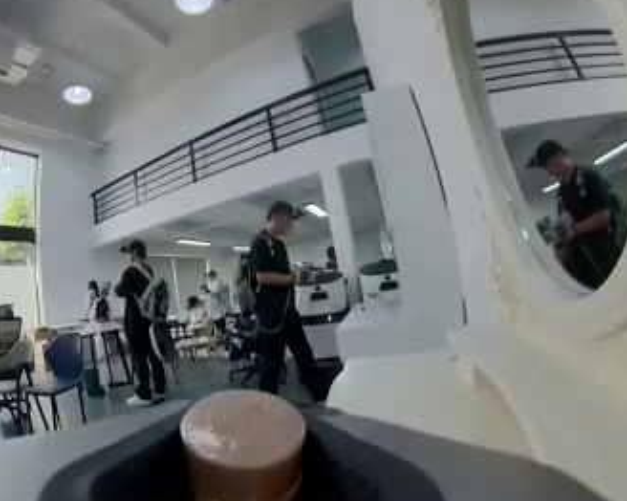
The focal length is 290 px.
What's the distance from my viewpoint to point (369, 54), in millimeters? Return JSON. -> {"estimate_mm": 2710}
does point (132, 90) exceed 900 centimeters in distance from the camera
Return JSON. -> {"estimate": false}
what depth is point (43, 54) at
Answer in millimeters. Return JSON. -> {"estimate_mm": 3251}
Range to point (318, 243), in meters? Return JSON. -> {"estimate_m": 5.692}
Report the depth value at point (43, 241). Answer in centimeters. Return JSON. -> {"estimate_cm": 401.1}
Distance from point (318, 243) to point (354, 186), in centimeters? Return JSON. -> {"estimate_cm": 167.7}
